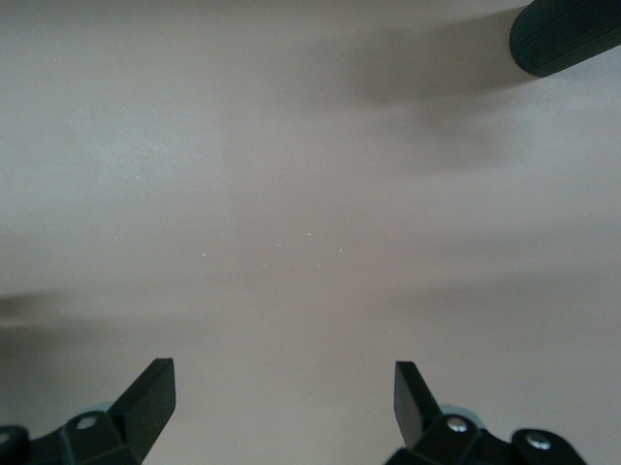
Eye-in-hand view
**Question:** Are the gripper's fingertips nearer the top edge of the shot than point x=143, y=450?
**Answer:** yes

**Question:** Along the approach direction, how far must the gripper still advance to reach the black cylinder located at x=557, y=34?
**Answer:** ~246 mm

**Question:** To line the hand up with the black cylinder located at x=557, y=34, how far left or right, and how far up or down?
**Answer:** right 265 mm, then up 238 mm

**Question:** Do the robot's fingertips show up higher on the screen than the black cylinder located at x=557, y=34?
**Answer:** no

